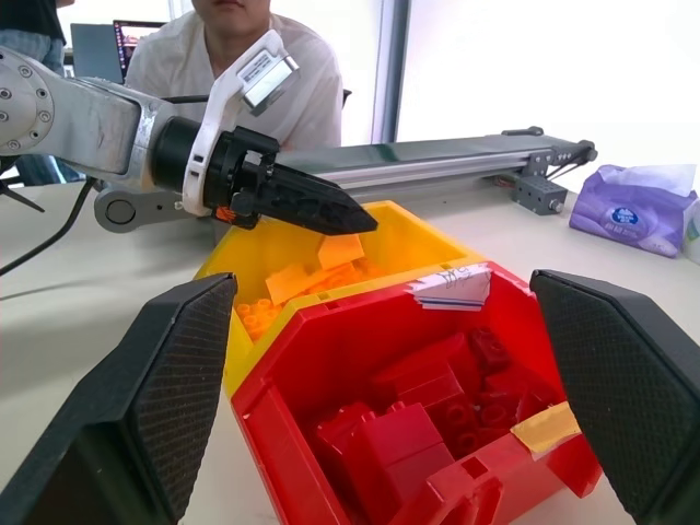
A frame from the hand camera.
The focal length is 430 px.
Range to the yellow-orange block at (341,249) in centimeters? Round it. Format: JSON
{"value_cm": 32}
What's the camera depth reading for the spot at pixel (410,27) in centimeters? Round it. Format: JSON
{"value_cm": 130}
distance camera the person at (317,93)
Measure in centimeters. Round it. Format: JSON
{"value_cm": 88}
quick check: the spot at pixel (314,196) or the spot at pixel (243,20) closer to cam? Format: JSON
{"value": "spot at pixel (314,196)"}
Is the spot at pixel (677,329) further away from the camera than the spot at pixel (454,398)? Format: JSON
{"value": false}
